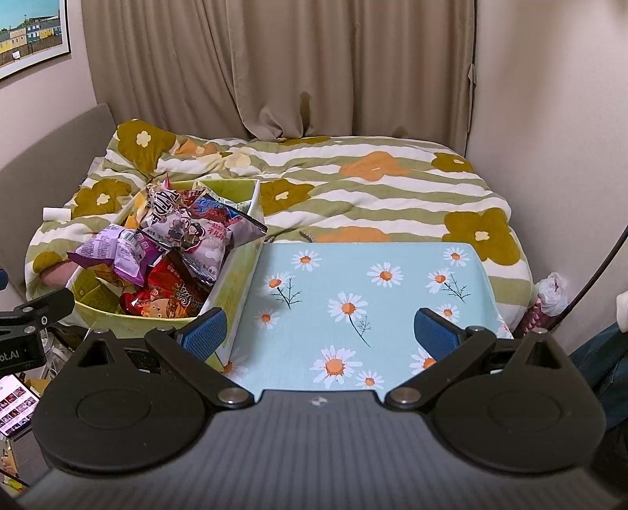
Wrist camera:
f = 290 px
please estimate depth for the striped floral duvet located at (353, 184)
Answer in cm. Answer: 104.1 cm
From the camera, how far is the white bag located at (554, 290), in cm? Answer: 72.7 cm
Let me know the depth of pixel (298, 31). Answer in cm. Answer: 110.7 cm
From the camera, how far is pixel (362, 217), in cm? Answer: 92.8 cm
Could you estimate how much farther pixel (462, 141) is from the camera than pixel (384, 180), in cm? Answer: 33.7 cm
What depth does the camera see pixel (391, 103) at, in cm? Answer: 137.8 cm
